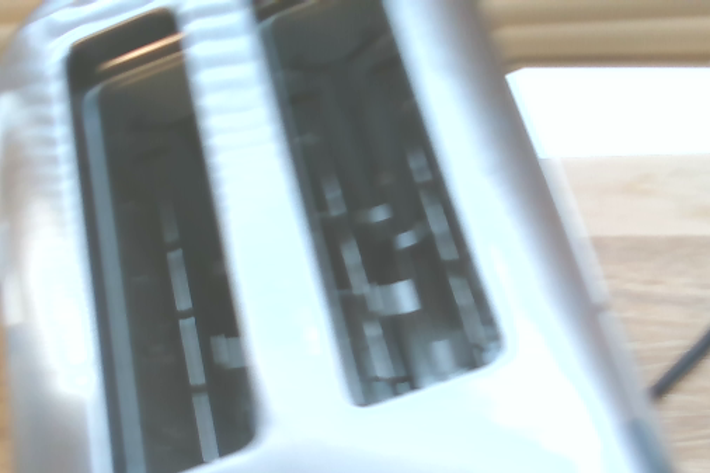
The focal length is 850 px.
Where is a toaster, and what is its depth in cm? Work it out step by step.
Location: (312, 352)
Endpoints: (7, 336), (613, 336)
Apparent size = 613 - 7 = 606 px
True size ~ 14.9 cm
Distance = focal length * true size / apparent size = 850 * 14.9 / 606 = 20.9 cm
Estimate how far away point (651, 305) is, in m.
0.38
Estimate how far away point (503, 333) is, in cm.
18.5
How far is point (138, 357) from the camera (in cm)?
23.8
